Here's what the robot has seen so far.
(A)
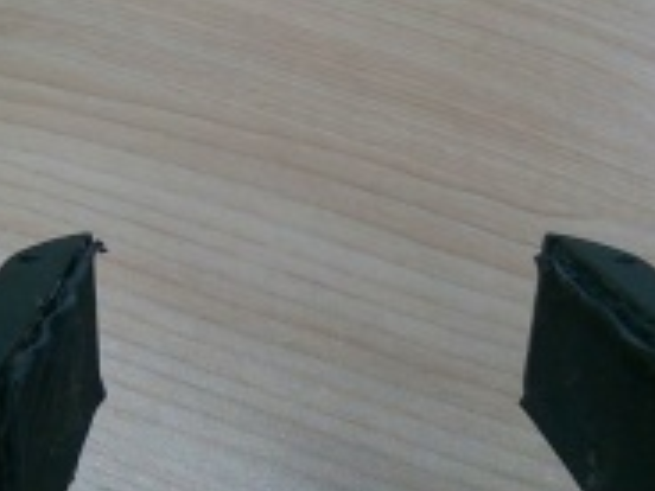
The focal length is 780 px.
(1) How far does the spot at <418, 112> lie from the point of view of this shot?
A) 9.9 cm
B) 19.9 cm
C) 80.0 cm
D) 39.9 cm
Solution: B
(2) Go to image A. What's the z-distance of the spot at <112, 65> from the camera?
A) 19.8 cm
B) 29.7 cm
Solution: A
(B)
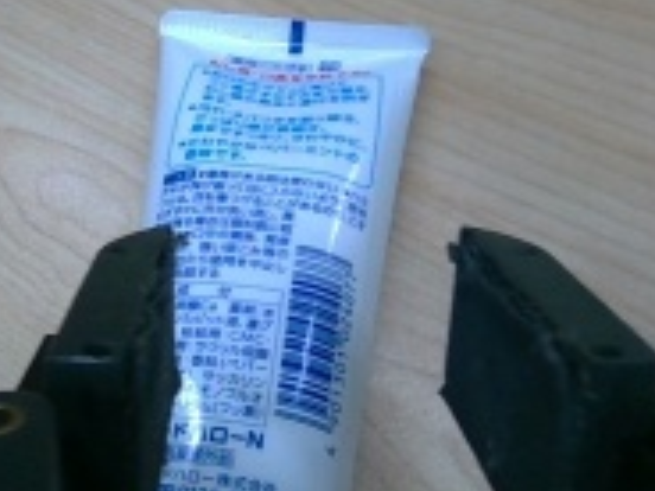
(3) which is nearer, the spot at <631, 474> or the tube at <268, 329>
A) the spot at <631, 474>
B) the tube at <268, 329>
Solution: A
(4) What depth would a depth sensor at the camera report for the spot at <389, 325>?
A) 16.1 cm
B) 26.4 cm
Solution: A
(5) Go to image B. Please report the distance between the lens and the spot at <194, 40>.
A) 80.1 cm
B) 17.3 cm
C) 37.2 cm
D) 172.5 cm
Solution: B
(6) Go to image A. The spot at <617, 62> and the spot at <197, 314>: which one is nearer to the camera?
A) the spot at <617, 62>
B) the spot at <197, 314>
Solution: B
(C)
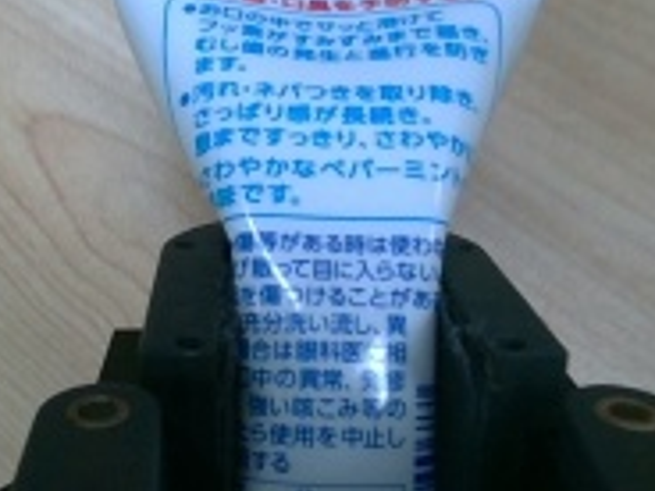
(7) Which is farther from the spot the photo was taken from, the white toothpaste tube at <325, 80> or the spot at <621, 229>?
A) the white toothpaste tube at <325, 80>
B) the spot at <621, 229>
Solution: B
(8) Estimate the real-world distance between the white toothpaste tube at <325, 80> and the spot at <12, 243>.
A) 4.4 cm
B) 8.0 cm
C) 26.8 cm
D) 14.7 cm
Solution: B
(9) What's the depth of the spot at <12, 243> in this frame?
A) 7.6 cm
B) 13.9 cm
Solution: B
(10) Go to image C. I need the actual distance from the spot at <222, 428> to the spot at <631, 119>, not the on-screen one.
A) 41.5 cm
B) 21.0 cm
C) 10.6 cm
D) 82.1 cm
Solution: C
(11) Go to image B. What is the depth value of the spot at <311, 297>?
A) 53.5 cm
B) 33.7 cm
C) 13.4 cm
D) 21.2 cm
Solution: C
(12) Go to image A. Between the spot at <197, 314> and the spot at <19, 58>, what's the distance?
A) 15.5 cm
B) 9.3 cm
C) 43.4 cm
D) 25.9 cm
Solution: B
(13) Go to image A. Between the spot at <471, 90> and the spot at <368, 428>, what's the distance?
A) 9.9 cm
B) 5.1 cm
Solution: A
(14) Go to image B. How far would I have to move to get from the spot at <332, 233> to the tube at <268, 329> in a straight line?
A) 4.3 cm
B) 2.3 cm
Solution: B
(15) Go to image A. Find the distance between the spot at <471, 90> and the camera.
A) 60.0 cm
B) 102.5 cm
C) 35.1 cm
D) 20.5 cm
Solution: D
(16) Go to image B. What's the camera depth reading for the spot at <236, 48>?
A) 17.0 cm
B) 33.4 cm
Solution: A
